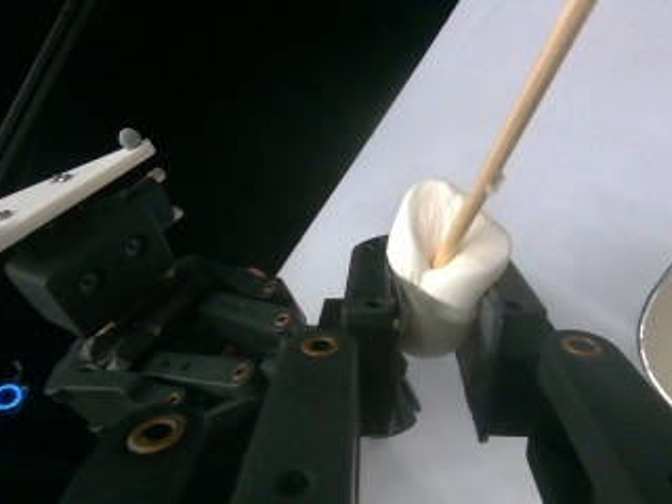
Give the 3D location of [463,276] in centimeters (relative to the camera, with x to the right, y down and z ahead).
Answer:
(2.4, 0.5, 8.3)

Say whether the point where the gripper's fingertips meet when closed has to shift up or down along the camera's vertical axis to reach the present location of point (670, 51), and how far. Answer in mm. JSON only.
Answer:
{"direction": "up", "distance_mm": 101}

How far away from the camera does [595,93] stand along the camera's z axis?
0.23 m

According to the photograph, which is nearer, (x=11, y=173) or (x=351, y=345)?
(x=351, y=345)

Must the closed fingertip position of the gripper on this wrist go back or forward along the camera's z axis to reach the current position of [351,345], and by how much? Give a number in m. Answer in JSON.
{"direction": "back", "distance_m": 0.040}

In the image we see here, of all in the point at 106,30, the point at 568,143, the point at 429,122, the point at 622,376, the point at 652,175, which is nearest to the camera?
the point at 622,376

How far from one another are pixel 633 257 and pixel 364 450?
0.17 metres

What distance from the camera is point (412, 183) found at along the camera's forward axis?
1.122 feet

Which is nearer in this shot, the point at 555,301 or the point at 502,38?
the point at 555,301

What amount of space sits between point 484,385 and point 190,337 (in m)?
0.15

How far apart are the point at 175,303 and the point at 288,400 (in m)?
0.16

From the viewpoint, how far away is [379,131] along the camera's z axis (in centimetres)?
43.8

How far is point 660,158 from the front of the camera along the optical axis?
181mm

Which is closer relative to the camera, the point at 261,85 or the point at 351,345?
the point at 351,345

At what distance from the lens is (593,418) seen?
0.05 m

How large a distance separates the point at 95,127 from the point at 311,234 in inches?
26.06

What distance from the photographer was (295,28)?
2.991ft

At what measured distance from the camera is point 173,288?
0.21m

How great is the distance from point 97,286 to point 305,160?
2.743ft

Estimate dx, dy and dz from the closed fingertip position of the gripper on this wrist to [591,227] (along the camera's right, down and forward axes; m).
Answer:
(0.096, -0.017, 0.085)

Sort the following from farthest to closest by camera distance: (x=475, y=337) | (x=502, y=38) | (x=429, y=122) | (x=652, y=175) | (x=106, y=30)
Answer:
(x=106, y=30) → (x=429, y=122) → (x=502, y=38) → (x=652, y=175) → (x=475, y=337)

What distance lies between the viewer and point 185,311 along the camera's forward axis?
206 mm

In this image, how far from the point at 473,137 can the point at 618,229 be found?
0.456ft

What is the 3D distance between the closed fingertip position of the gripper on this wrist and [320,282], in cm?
28.6

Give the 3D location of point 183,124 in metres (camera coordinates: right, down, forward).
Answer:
(-0.300, -0.253, 0.937)

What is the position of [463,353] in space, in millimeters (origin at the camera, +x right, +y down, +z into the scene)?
(27, 21, 94)

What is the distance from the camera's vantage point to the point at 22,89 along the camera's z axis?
0.87m
